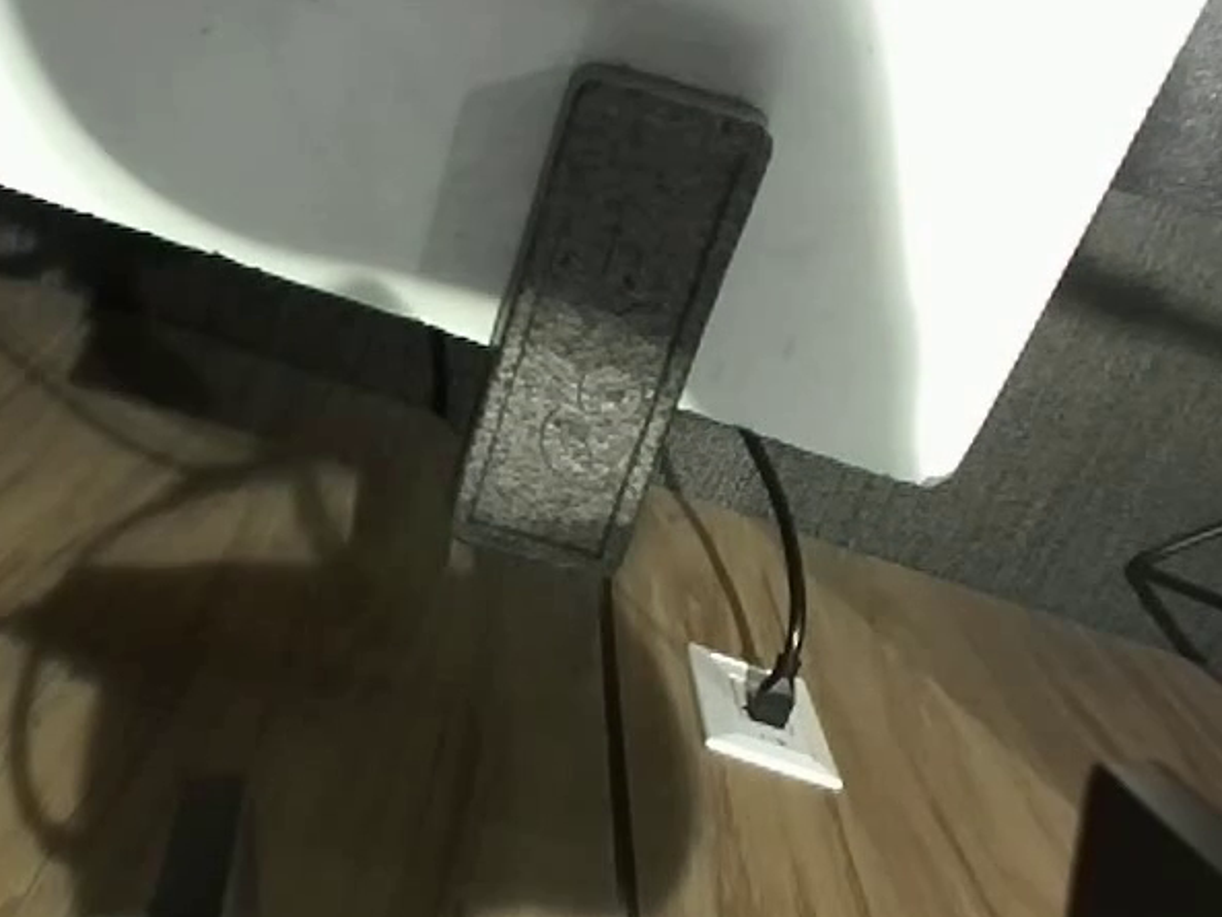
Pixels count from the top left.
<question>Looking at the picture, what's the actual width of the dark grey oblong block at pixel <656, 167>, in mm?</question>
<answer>It measures about 51 millimetres.</answer>
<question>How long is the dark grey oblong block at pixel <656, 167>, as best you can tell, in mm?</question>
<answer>I'd say 129 millimetres.</answer>
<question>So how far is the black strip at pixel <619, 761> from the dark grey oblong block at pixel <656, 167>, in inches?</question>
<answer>That's roughly 19.1 inches.</answer>
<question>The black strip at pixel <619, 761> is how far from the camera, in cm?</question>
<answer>About 82.9 centimetres from the camera.</answer>
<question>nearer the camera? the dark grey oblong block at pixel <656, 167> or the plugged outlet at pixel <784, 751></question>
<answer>Looks like the dark grey oblong block.</answer>
